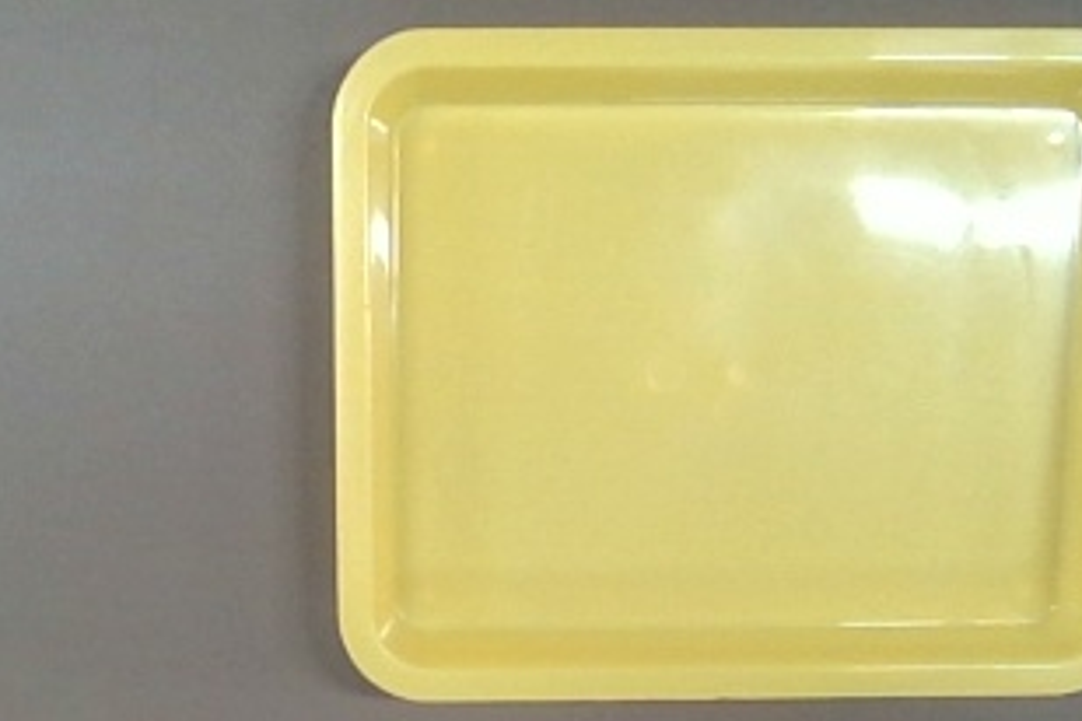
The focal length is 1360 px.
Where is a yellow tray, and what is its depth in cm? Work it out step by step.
Pixel: (747, 344)
Opposite edges: (758, 33), (758, 694)
Apparent span = 694 − 33 = 661 px
True span ≈ 26.3 cm
Distance = focal length × true span ÷ apparent span = 1360 × 26.3 ÷ 661 = 54.1 cm
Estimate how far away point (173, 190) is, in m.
0.551
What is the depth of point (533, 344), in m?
0.561
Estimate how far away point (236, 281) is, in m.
0.557
